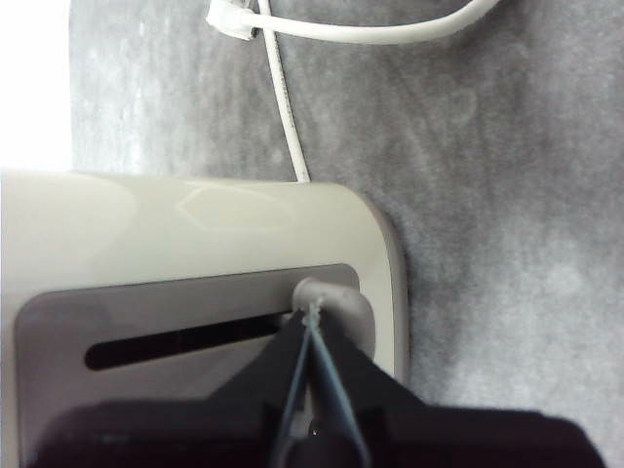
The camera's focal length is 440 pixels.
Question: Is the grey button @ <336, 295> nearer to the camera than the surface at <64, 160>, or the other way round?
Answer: grey button @ <336, 295>

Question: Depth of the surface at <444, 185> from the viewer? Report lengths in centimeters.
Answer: 18.0

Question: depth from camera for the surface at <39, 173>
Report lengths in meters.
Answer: 0.126

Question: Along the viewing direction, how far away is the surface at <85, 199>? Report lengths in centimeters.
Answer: 12.2

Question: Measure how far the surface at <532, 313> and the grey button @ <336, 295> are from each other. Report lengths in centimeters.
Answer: 7.1

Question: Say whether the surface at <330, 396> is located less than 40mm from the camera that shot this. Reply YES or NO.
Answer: NO

